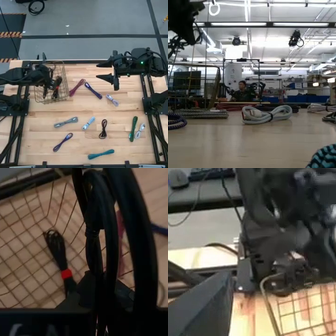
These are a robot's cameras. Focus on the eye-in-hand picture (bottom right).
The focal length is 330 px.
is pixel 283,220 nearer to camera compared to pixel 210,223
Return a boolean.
True
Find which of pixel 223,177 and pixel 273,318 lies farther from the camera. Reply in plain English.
Ranking pixel 223,177 and pixel 273,318 by depth, the farther comes out as pixel 223,177.
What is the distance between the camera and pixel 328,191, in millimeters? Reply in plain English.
Along the camera's viewing axis, pixel 328,191 is 375 mm out.
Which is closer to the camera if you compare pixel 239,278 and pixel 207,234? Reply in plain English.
Of pixel 239,278 and pixel 207,234, the shallower in depth is pixel 239,278.
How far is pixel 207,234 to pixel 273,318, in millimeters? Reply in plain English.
Pixel 207,234 and pixel 273,318 sit about 1776 mm from each other.
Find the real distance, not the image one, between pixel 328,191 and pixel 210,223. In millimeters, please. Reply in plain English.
The 3D distance between pixel 328,191 and pixel 210,223 comes to 2175 mm.
